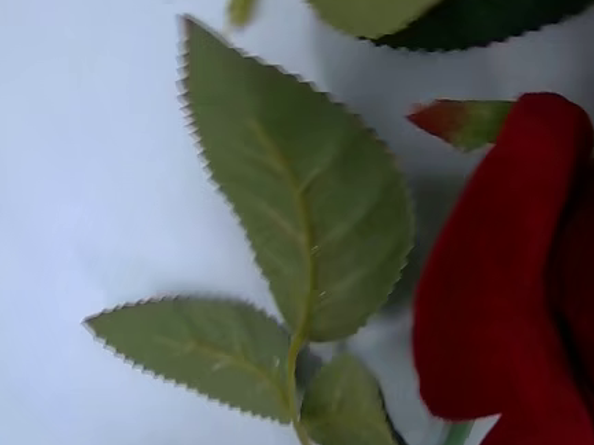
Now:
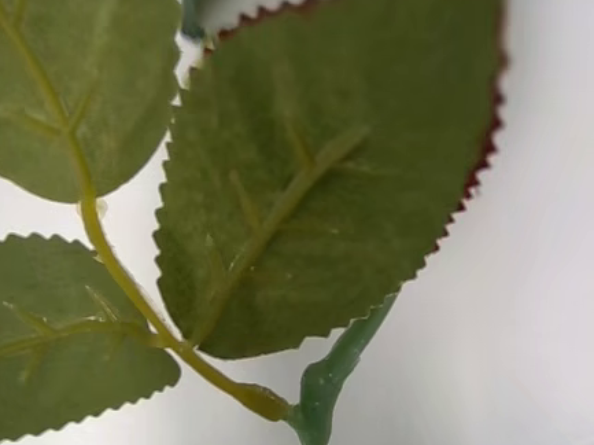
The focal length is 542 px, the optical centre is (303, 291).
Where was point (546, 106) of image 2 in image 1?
out of view
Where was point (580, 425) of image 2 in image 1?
out of view
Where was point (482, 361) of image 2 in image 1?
out of view
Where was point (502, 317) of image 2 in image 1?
out of view
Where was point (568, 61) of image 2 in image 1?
out of view
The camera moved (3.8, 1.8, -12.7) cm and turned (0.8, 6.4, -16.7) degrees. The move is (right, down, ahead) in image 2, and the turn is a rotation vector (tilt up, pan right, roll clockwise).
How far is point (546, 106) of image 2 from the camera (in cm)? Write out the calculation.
Match in image 1: out of view, so can't triangulate
Depth ~ 19.5 cm
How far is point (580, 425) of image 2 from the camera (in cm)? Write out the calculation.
Match in image 1: out of view, so can't triangulate
Depth ~ 21.8 cm
